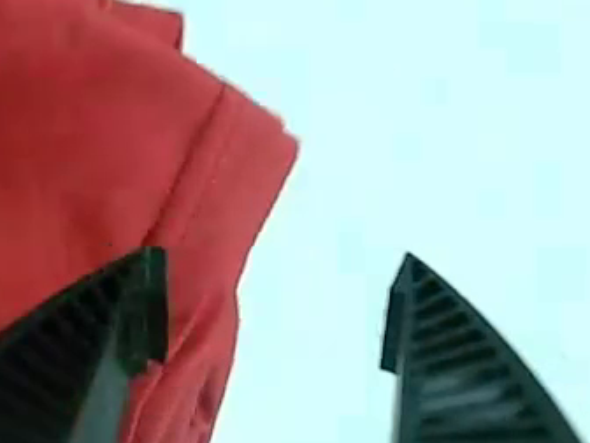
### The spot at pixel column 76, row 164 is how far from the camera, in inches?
around 7.3 inches

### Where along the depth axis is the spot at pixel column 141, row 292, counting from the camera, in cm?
around 12.1 centimetres

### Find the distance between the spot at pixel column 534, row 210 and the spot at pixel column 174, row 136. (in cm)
around 17.6 centimetres

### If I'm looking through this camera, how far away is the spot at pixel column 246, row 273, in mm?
around 256 millimetres

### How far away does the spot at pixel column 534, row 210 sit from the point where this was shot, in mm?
around 322 millimetres

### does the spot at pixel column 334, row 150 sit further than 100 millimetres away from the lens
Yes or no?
yes

